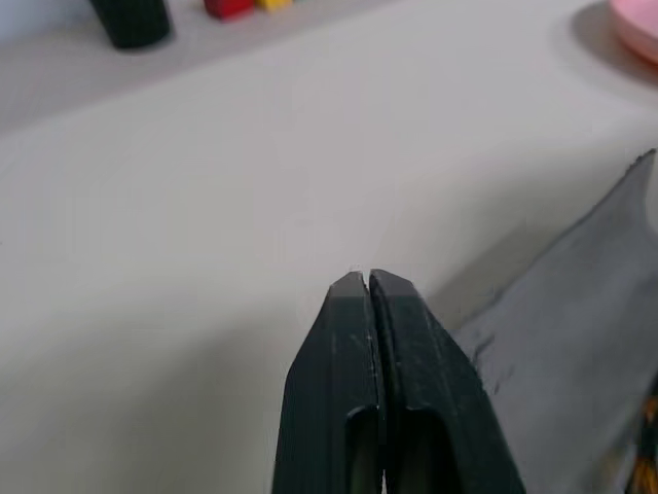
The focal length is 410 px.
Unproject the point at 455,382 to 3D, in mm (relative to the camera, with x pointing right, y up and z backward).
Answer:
(19, -20, -61)

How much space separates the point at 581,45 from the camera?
0.323m

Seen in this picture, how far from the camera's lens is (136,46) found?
0.382m

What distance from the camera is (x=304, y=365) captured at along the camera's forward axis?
6.5 centimetres

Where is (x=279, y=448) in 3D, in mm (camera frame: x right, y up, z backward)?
(-7, -28, -56)

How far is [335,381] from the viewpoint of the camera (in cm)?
6.1

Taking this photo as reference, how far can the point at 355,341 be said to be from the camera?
2.66 inches

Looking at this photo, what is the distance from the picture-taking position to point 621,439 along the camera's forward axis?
0.472 ft

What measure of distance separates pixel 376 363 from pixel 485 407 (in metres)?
0.017

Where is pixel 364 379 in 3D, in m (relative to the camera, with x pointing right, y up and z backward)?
(0.005, -0.020, -0.061)

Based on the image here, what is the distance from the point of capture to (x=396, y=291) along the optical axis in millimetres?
79

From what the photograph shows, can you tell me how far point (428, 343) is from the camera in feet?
0.219

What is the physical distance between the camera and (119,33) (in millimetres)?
371
